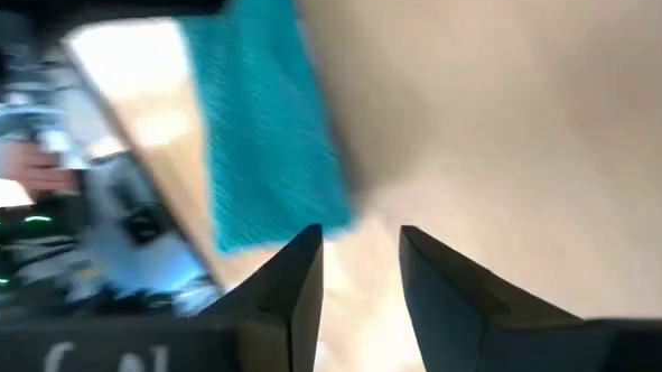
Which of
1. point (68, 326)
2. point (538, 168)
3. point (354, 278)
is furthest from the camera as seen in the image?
point (354, 278)

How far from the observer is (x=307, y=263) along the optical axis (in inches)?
3.05

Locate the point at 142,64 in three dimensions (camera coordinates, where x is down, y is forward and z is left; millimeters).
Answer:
(-96, 287, 149)

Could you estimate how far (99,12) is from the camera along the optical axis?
0.130 metres

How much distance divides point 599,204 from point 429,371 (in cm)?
6.9

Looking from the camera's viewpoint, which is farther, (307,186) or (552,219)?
(307,186)

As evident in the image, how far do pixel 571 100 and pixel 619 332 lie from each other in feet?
0.260

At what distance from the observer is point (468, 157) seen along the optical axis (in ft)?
0.413

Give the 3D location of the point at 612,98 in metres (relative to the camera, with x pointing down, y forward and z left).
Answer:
(-0.022, 0.089, -0.070)

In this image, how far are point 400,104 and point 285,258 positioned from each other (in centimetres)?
8.0

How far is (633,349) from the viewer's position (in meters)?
0.036

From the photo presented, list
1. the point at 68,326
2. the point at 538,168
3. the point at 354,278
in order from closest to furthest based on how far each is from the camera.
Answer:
the point at 68,326 < the point at 538,168 < the point at 354,278

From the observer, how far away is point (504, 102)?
0.355ft

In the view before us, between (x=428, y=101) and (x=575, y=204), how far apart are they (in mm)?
56

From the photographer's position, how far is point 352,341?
0.875 ft

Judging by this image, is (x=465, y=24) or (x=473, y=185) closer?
(x=465, y=24)

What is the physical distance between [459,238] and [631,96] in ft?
0.250

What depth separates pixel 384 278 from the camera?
0.197m

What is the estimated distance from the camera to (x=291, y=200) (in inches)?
6.37

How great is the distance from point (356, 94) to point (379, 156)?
0.028m

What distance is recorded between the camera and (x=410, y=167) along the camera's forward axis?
14.7cm

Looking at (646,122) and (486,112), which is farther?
(486,112)

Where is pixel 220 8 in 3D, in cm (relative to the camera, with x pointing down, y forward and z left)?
(-7.3, 14.8, 4.5)
